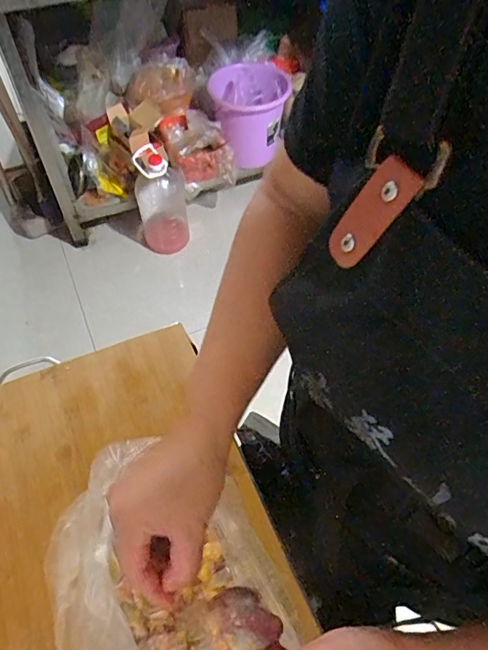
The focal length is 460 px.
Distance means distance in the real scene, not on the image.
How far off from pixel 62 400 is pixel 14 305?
105.3 centimetres

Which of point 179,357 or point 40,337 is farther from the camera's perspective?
point 40,337

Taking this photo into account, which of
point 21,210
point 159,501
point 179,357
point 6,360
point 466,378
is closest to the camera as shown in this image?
point 159,501

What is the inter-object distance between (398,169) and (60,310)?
4.694 feet

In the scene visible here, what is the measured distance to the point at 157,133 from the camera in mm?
1544

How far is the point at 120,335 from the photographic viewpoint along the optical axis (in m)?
1.565

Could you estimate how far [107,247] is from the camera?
1.584 metres

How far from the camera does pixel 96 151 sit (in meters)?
1.424

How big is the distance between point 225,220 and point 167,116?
1.305ft

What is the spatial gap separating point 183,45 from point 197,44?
0.232 feet

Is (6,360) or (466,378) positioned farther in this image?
(6,360)

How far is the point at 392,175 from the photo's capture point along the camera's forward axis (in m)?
0.216

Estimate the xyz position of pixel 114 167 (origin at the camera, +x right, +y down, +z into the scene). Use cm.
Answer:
(-42.1, -51.1, 148.0)

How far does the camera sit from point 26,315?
144.3 cm

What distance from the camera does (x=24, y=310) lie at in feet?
4.737

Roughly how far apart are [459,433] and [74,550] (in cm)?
33.6

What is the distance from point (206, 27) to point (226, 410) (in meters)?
1.698

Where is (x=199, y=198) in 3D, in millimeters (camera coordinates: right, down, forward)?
(-158, -447, 1606)

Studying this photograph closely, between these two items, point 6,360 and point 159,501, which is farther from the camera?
point 6,360

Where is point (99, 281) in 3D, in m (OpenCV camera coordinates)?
(-0.490, -0.148, 1.539)

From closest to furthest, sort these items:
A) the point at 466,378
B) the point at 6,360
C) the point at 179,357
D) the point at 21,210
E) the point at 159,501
the point at 159,501 → the point at 466,378 → the point at 179,357 → the point at 6,360 → the point at 21,210

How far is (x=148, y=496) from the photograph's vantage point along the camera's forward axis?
1.004 ft

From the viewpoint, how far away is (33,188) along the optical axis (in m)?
1.567
